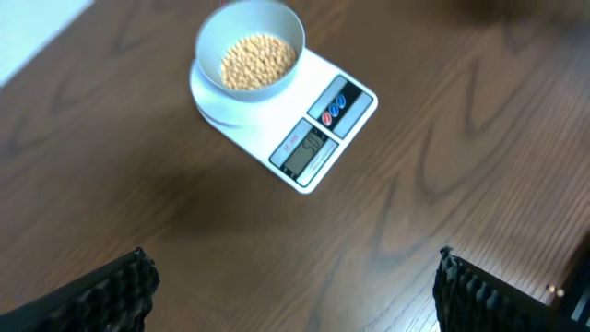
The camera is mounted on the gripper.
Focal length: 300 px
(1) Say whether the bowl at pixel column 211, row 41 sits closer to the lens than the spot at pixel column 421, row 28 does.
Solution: yes
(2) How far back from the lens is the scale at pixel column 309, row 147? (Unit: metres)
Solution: 0.35
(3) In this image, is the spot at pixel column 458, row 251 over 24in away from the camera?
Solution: no
